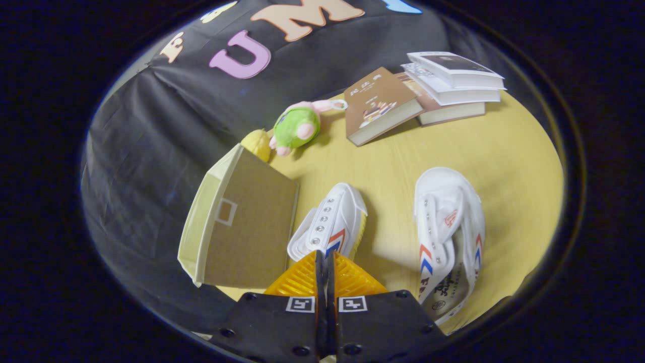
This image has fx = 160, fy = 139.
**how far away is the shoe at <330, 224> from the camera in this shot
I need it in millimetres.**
171 mm

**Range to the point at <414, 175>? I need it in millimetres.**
245 mm

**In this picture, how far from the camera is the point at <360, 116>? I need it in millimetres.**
317 mm

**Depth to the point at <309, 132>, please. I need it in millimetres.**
365 mm

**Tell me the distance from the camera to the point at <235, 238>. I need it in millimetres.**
216 mm

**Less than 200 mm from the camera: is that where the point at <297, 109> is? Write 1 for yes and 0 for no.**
0

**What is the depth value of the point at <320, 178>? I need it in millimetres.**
365 mm

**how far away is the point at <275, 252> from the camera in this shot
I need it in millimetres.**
276 mm

